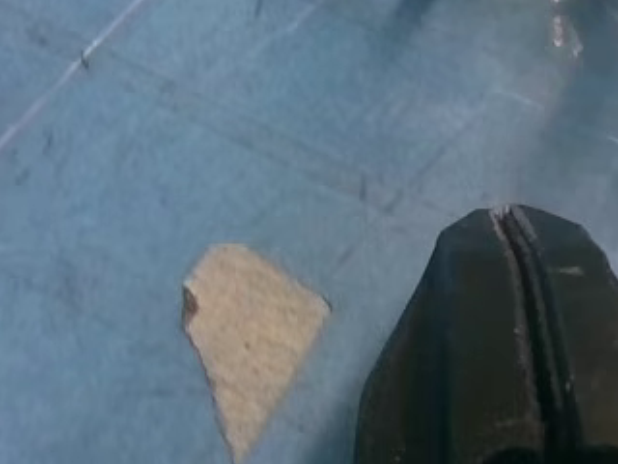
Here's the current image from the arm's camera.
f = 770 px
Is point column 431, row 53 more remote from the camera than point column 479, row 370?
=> yep
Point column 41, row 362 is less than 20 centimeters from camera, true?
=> yep
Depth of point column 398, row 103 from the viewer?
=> 15.1 centimeters
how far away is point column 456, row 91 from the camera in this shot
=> 15.2 centimeters
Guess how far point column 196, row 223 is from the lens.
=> 14.2 centimeters
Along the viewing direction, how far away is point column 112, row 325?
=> 13.4 centimeters
